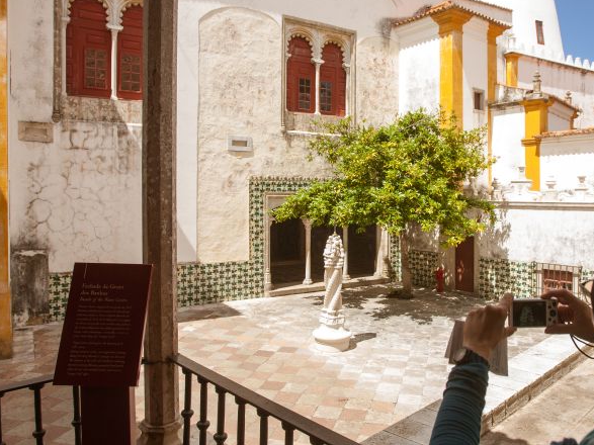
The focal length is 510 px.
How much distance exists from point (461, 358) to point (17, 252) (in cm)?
936

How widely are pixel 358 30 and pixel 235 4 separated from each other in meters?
3.24

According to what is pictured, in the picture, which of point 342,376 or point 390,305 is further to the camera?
point 390,305

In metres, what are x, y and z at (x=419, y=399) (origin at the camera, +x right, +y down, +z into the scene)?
(1.39, 2.00, 5.65)

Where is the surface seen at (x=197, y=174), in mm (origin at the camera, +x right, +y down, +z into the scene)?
(-1934, -977, 10482)

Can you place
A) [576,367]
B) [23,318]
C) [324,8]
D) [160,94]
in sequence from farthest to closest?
[324,8] > [23,318] > [576,367] > [160,94]

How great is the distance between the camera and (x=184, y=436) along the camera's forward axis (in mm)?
2678

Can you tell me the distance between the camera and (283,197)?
11390 millimetres

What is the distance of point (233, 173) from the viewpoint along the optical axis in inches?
425

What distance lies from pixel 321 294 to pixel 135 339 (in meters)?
9.42

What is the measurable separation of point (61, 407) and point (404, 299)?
704 centimetres

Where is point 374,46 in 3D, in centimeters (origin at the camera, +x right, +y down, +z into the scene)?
(200, -449, 1256)

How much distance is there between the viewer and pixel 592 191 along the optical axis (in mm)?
9287

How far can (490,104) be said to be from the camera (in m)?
12.9

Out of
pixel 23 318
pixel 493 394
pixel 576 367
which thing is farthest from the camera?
pixel 23 318

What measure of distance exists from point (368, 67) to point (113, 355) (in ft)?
37.4

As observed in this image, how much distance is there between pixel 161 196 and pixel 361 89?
10.4 metres

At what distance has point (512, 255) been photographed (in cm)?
1059

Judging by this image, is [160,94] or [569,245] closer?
[160,94]

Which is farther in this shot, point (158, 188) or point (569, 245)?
point (569, 245)

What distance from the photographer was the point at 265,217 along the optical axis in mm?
11209

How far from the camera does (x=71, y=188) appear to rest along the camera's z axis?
30.9 ft

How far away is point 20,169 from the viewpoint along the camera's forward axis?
29.8 feet
